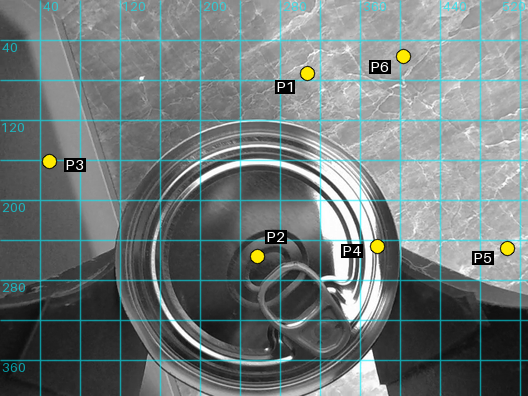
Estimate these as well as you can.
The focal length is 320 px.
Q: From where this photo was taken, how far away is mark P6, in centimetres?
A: 26.1 cm, roughly.
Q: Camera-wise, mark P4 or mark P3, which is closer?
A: Closer: mark P4
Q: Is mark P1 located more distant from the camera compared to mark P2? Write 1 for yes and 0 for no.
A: 1
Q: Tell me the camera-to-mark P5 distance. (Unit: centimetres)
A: I'd say 26.5 cm.
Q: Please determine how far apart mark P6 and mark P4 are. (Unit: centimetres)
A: Close to 22.3 cm.
